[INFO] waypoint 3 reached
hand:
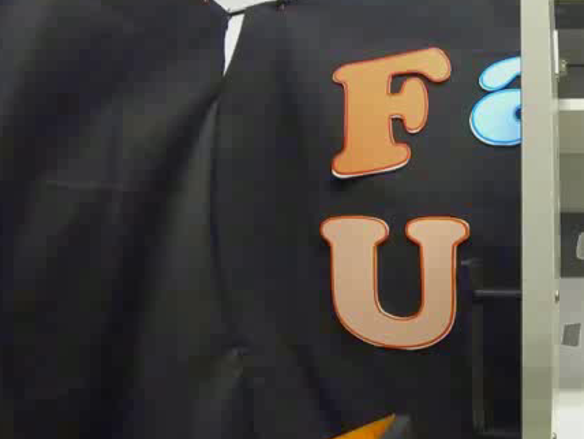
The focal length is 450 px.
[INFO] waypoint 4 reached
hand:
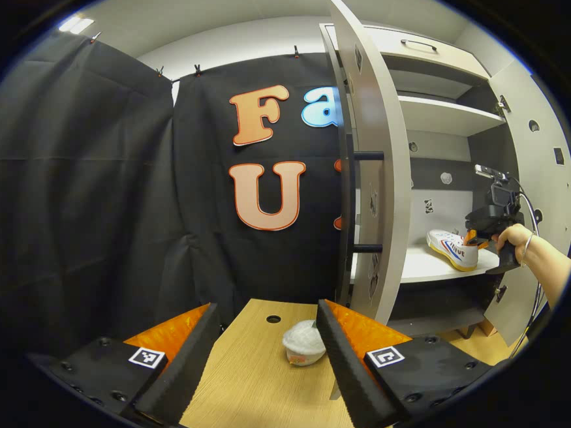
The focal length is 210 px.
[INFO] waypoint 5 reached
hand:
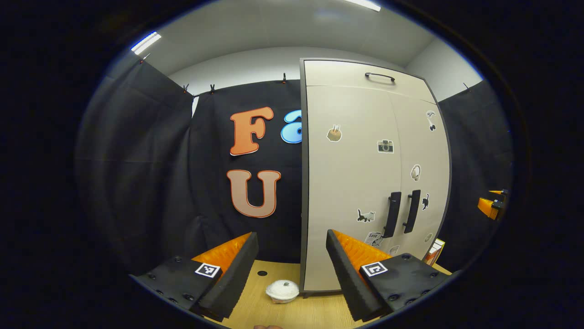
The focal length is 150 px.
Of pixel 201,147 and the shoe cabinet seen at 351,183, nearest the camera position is the shoe cabinet seen at 351,183.
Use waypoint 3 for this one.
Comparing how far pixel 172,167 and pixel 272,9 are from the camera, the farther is pixel 272,9.
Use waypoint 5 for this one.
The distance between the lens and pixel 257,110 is 814 millimetres.
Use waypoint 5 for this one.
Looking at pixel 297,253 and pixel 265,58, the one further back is pixel 265,58.
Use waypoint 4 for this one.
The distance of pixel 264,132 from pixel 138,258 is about 710 millimetres.
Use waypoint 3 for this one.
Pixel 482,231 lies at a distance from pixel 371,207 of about 227 millimetres.
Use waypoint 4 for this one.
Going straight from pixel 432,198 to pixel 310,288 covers 593 millimetres.
